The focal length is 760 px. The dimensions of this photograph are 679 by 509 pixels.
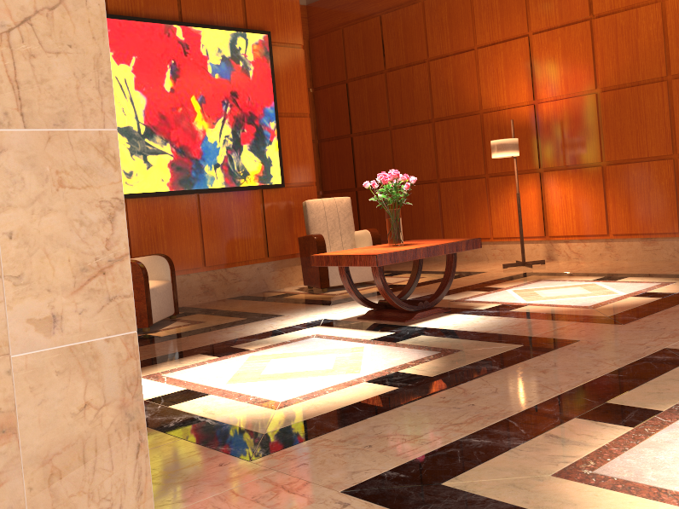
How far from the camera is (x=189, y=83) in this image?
7655 millimetres

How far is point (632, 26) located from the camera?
303 inches

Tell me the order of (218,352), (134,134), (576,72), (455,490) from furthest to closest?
(576,72)
(134,134)
(218,352)
(455,490)

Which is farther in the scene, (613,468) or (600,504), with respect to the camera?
(613,468)

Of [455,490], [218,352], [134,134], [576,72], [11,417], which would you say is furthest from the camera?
[576,72]

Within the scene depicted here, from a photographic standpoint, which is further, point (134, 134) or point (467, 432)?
point (134, 134)

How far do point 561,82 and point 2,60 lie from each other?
291 inches

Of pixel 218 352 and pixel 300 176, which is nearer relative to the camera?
pixel 218 352

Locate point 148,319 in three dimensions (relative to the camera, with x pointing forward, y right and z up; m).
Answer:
(6.19, -1.54, -0.52)

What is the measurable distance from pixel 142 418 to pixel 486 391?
1723 mm

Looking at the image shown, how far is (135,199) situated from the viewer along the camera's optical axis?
734 cm

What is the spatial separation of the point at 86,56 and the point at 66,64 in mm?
64

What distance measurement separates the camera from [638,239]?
8.00 meters

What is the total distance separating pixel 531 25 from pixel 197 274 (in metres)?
4.74

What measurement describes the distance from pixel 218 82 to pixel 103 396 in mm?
6119

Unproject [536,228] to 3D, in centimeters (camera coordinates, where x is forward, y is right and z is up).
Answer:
(890, 234, 31)

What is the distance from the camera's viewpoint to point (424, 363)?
414 cm

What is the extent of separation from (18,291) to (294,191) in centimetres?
662

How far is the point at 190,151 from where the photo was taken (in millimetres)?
7663

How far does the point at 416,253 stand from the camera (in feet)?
17.9

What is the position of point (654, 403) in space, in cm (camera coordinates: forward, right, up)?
(303, 127, -60)

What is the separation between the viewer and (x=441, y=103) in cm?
975

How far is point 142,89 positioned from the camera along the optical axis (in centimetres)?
732
